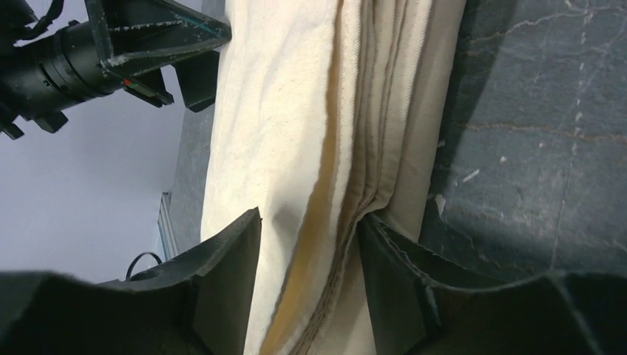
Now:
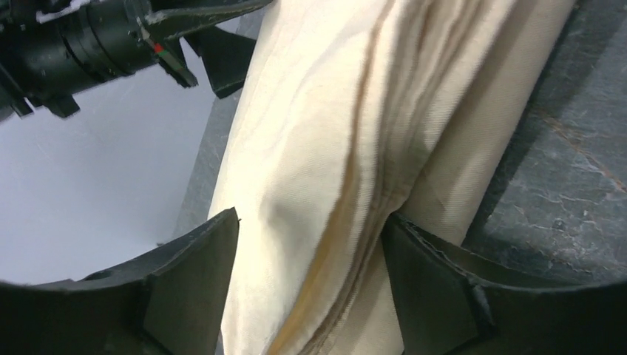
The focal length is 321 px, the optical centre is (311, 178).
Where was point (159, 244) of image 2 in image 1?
[166, 191]
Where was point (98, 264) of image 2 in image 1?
[112, 212]
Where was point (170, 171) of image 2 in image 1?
[167, 117]
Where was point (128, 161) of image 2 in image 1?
[127, 108]
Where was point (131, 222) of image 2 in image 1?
[137, 169]
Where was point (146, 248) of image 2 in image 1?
[154, 195]
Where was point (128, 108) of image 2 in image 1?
hidden
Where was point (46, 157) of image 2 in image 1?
hidden
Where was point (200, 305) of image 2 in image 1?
on the gripper
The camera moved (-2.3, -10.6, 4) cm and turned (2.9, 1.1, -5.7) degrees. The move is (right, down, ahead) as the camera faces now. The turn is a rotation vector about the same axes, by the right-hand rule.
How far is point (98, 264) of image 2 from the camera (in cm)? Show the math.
Same point in image 1: (112, 212)
Lens distortion: small
Corrected for the turn = (112, 212) rotated by (-2.9, -1.1, 5.7) degrees = (99, 208)
Parallax in y = 208 - 264 = -56 px
Pixels from centre = 208 - 178 = 30 px
Depth = (focal length * move down - pixels from centre * move ahead) / parallax = (321 * (-10.6) - 30 * 4) / (-56) = (-3402.6 - 120) / (-56) = -3522.6 / (-56) = 62.9 cm
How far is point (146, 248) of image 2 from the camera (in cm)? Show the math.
Same point in image 1: (154, 195)
Lens distortion: small
Corrected for the turn = (154, 195) rotated by (-2.9, -1.1, 5.7) degrees = (144, 195)
Parallax in y = 195 - 248 = -53 px
Pixels from centre = 195 - 178 = 17 px
Depth = (focal length * move down - pixels from centre * move ahead) / parallax = (321 * (-10.6) - 17 * 4) / (-53) = (-3402.6 - 68) / (-53) = -3470.6 / (-53) = 65.5 cm
